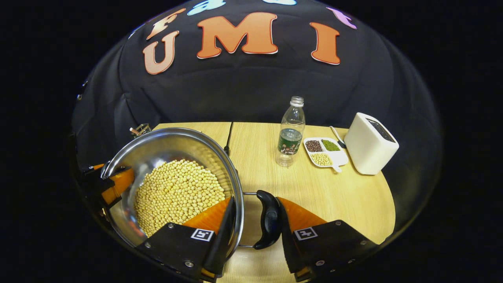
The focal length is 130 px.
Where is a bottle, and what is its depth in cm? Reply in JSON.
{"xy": [294, 119], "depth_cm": 26.7}
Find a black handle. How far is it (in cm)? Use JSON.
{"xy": [269, 218], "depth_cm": 9.4}
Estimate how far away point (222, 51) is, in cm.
39.0
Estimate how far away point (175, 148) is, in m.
0.21
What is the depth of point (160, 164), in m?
0.21
